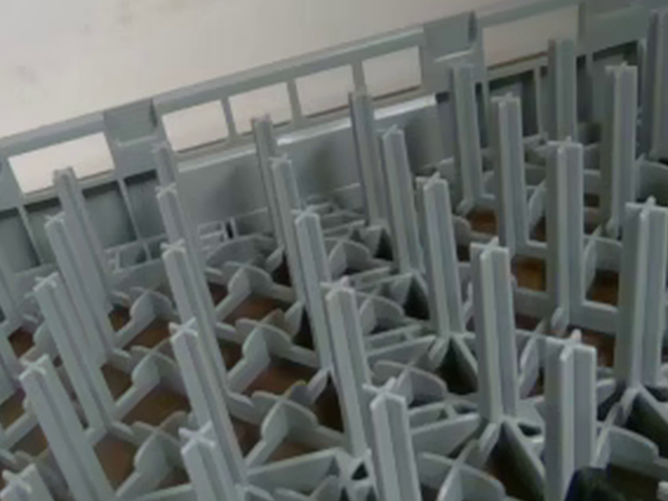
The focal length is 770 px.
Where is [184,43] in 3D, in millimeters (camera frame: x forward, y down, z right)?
(570, -159, -114)

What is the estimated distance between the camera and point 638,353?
318 millimetres

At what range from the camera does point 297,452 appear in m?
0.312

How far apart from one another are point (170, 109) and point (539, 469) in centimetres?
27.0

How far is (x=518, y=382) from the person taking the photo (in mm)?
306

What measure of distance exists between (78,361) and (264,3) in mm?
351

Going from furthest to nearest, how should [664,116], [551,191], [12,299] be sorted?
1. [664,116]
2. [12,299]
3. [551,191]

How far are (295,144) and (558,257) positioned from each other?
164 mm

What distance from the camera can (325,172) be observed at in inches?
17.87

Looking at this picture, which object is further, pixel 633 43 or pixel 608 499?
pixel 633 43

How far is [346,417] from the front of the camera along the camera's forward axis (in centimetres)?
29.3

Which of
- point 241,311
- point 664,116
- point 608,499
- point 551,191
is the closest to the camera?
point 608,499

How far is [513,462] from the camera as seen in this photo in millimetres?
299

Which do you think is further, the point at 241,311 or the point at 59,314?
the point at 241,311

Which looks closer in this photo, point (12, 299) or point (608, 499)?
point (608, 499)

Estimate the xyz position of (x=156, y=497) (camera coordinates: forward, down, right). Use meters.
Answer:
(0.288, 0.095, -0.068)

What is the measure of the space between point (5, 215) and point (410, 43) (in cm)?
25.9

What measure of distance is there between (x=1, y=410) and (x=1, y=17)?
309 millimetres

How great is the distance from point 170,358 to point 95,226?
5.02 inches

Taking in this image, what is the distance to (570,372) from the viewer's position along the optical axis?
0.233 meters

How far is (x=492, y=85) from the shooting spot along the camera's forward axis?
476 millimetres

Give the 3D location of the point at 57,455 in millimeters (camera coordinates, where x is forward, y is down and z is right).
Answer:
(264, 74, -99)

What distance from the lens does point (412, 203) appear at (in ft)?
1.297
